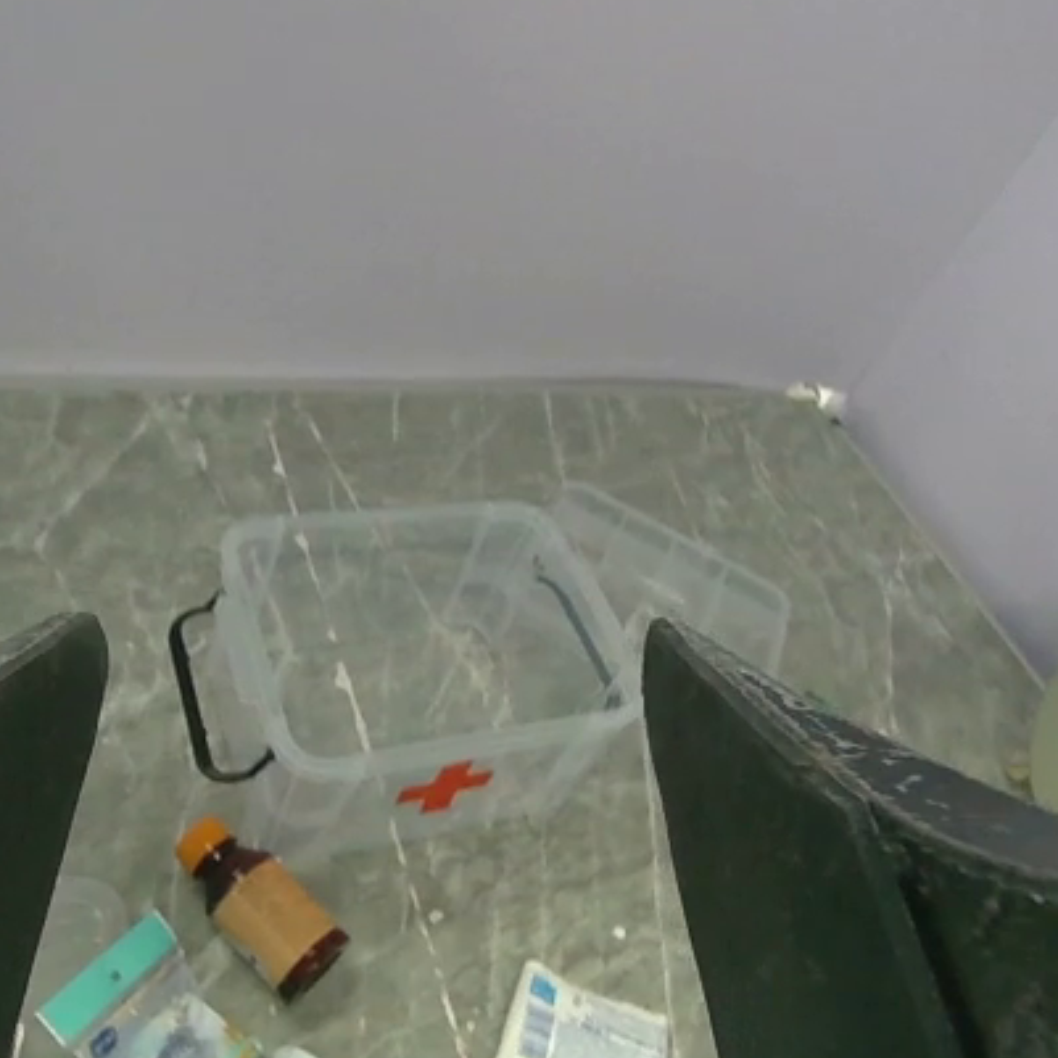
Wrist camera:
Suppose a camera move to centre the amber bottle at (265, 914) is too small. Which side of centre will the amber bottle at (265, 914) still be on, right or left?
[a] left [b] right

[a] left

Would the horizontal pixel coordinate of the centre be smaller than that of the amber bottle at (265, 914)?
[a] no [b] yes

[a] no

